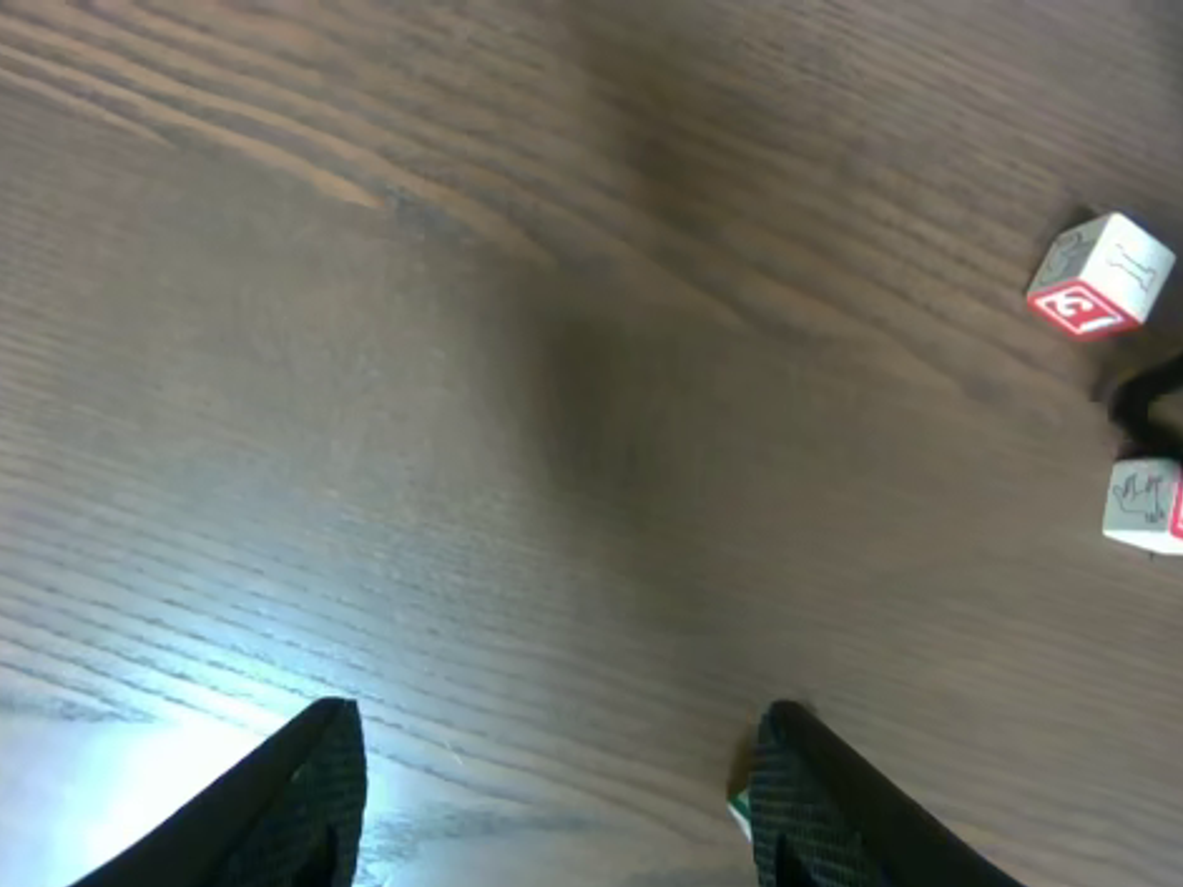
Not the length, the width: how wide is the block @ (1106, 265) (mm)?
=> roughly 39 millimetres
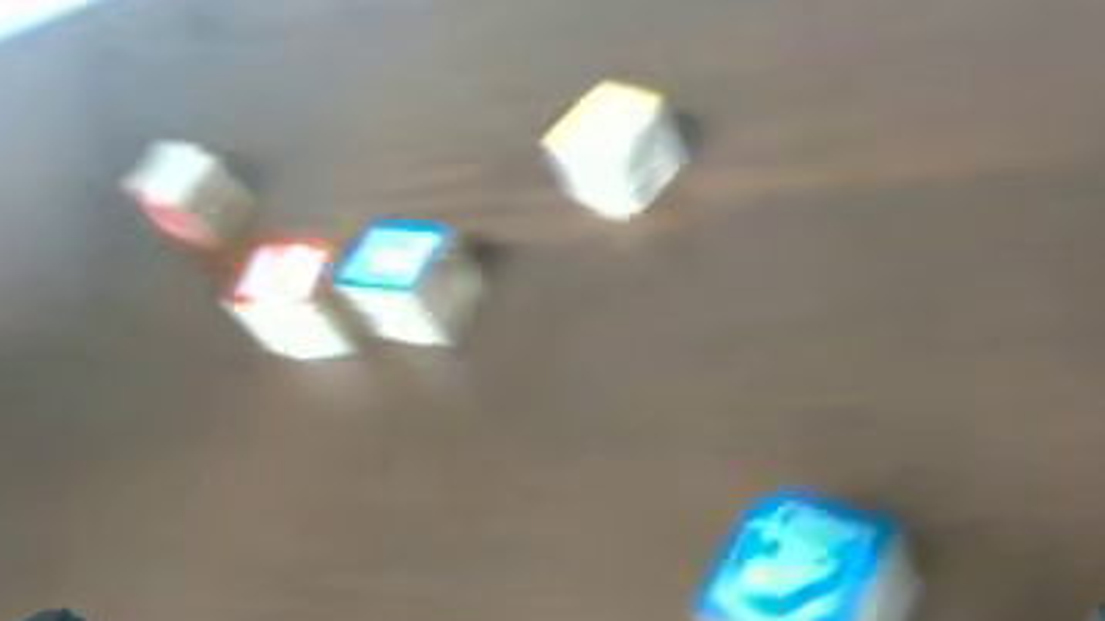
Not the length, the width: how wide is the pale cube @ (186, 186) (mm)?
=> roughly 40 millimetres
